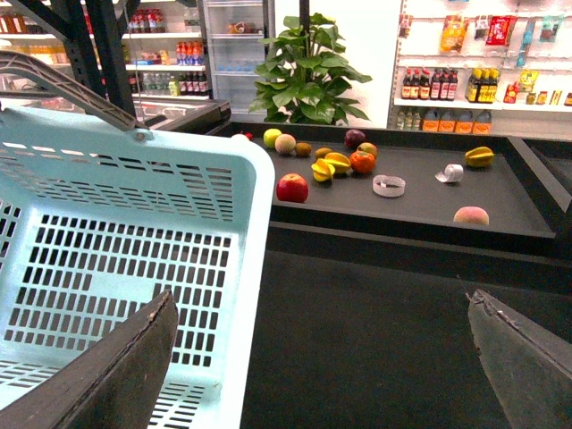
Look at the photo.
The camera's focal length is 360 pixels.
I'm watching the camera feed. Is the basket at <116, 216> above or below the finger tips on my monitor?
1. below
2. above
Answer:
2
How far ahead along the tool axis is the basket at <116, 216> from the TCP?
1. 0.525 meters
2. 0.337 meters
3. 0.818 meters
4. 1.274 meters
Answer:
2
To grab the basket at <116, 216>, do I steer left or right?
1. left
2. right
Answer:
1
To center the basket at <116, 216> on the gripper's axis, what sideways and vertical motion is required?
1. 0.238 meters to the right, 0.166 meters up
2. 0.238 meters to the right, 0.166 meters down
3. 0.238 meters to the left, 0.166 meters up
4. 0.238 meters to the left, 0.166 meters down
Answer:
4
